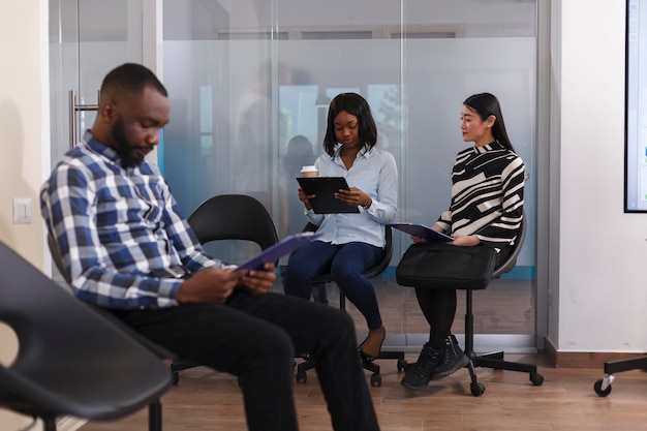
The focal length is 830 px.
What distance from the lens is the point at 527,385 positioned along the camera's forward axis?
3863mm

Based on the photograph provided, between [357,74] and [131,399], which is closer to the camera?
[131,399]

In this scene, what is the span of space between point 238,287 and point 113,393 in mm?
648

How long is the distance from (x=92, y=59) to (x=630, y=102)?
2473mm

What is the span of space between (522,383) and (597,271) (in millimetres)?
749

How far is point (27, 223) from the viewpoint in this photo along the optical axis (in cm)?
273

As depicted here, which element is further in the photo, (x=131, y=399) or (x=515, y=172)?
(x=515, y=172)

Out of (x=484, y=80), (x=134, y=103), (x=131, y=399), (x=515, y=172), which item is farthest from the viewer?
(x=484, y=80)

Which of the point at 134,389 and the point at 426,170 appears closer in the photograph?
the point at 134,389

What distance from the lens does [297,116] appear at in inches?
182

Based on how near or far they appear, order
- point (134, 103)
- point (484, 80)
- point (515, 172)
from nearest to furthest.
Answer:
point (134, 103), point (515, 172), point (484, 80)

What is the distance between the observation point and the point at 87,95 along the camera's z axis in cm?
340

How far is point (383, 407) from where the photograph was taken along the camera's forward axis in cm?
349

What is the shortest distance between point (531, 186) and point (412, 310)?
0.95 m

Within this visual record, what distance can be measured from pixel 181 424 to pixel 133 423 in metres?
0.20

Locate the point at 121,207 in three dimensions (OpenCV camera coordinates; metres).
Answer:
(-0.56, -0.02, 2.27)

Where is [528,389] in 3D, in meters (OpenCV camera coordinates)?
(0.94, 0.80, 3.79)

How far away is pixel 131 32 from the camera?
3971 mm

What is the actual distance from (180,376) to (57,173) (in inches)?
85.4

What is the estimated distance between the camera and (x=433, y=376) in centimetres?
377

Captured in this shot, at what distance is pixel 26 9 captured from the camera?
2713mm

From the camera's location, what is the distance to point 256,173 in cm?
466

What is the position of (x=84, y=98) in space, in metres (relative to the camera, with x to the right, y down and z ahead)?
(-0.98, -0.48, 3.38)
